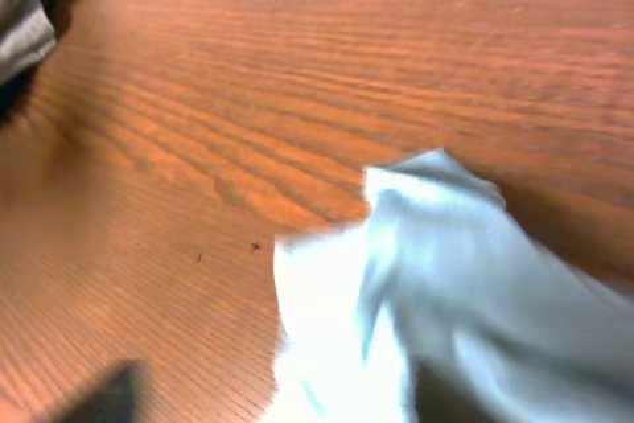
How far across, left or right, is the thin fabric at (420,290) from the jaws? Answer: Right 65 millimetres.
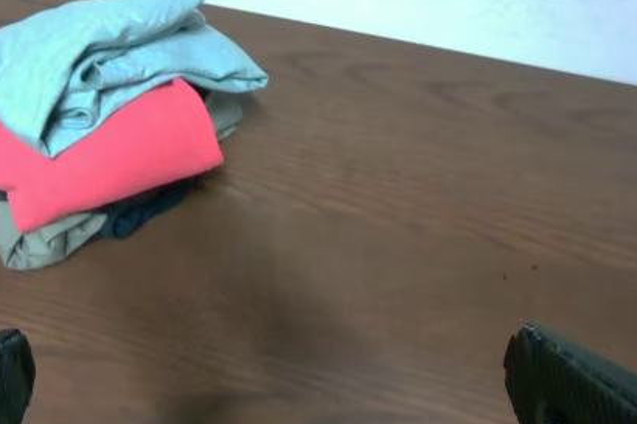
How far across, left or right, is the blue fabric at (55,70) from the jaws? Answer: Left 159 millimetres.
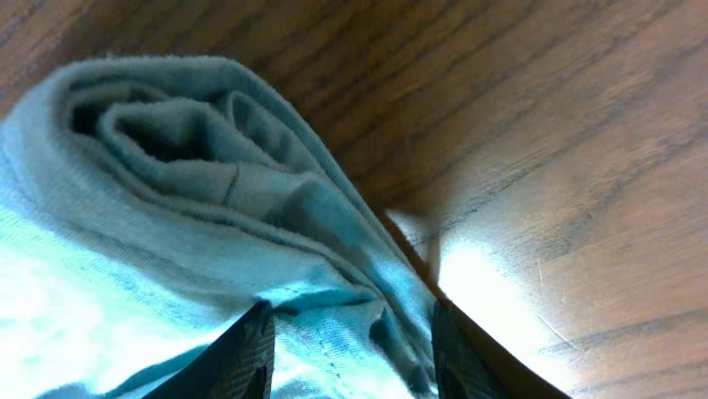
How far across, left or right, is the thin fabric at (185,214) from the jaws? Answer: Left 33 millimetres.
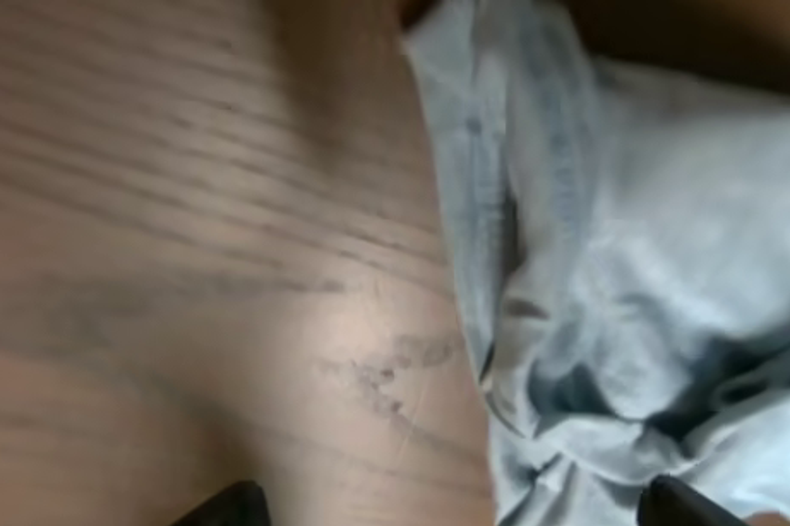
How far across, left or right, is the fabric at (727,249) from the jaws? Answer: Right 81 millimetres.
